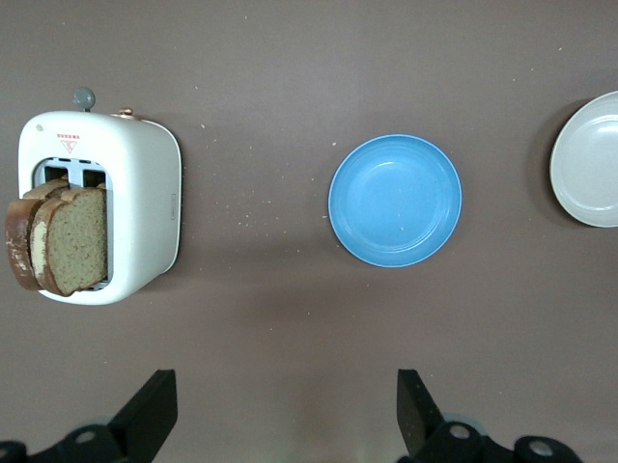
- From where this photo was taken, how far away is the surface at (39, 118), in cm?
= 39.7
- From this vantage point, how far off is the surface at (572, 236), in cm?
= 59.1
- Identify whichever of the surface at (407, 404) and the surface at (322, 83) lies farther from the camera.
= surface at (322, 83)
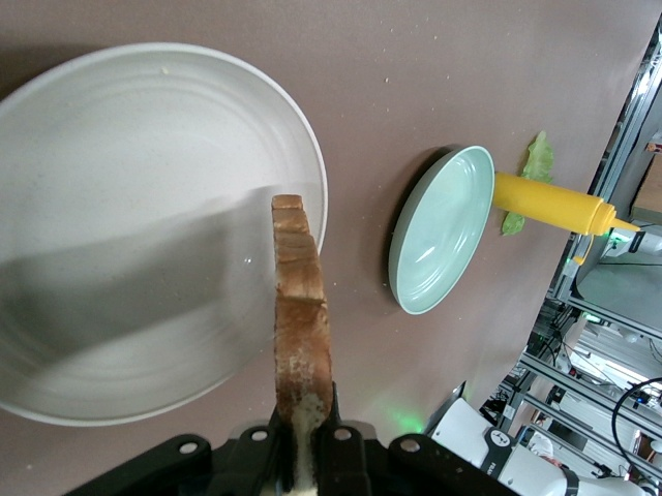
- From where this photo was taken, how far away is the surface at (427, 226), in cm?
= 45.4
- From this vantage point, how far off is the surface at (104, 284), in cm?
= 20.0
- Identify whichever of the surface at (392, 370) and the surface at (88, 317) lies farther from the camera.
= surface at (392, 370)
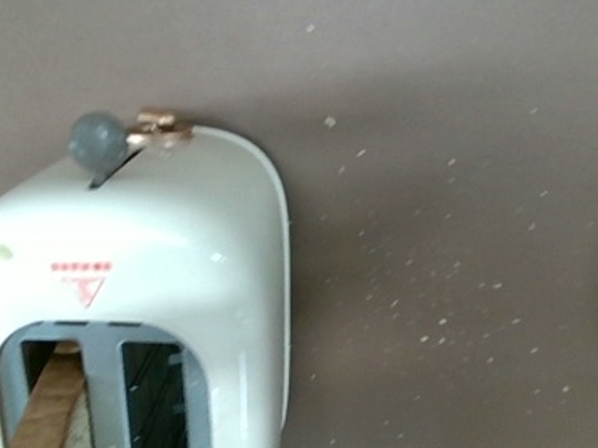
- From where this photo was taken, how far away is the surface at (133, 338), in cm?
= 25.6
- From this vantage point, how far off is the surface at (123, 197), in cm?
= 24.7
- Identify whichever of the surface at (449, 178) and the surface at (187, 279) lies farther from the camera.
= surface at (449, 178)
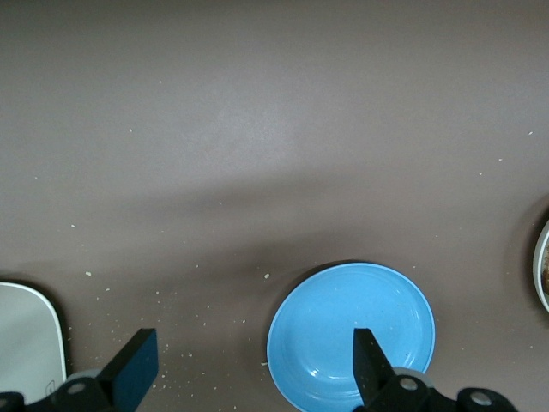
- From where this photo was taken, how far away is the surface at (324, 172), in cm?
= 37.4
- From this vantage point, how far off is the surface at (148, 52), in cm?
= 33.7
